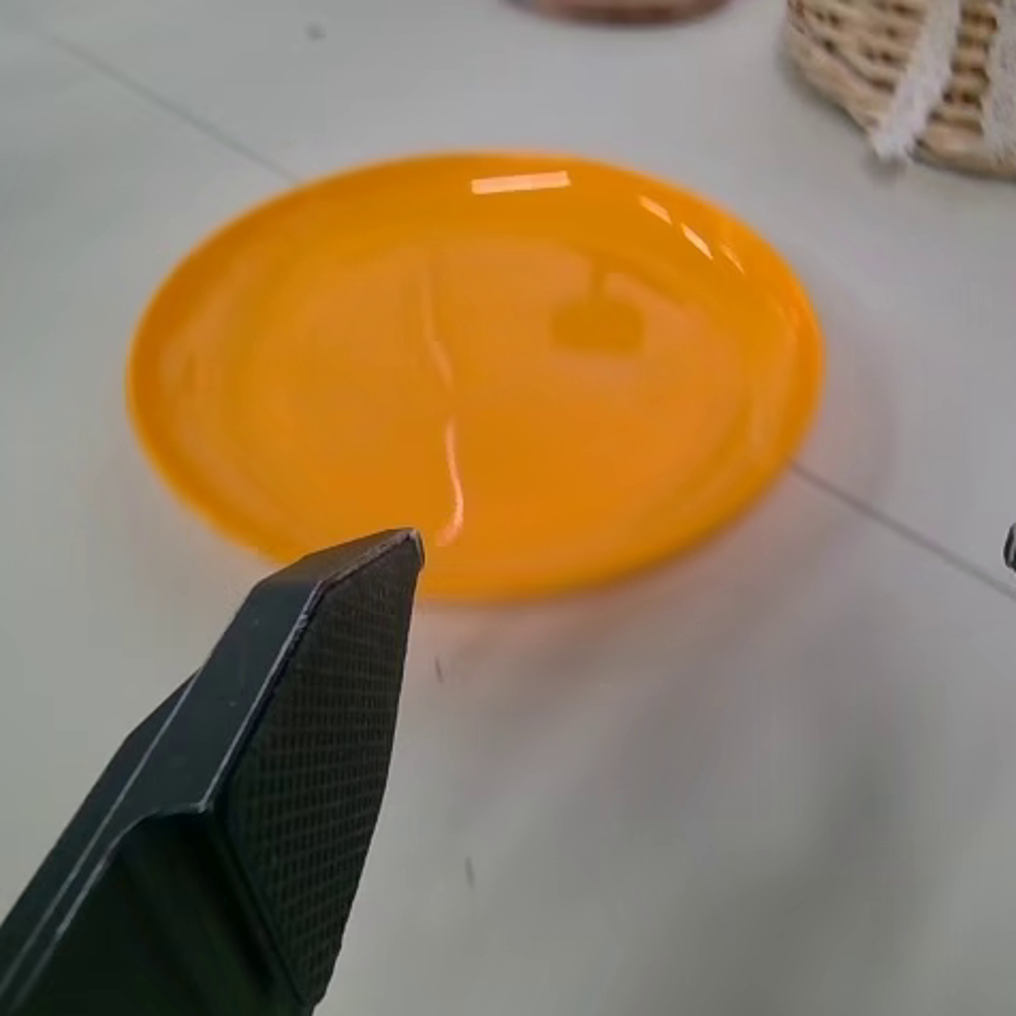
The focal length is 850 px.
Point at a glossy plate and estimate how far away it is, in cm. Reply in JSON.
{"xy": [451, 383], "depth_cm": 27.1}
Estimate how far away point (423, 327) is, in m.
0.29
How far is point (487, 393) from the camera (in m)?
0.27
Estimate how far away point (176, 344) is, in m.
0.26
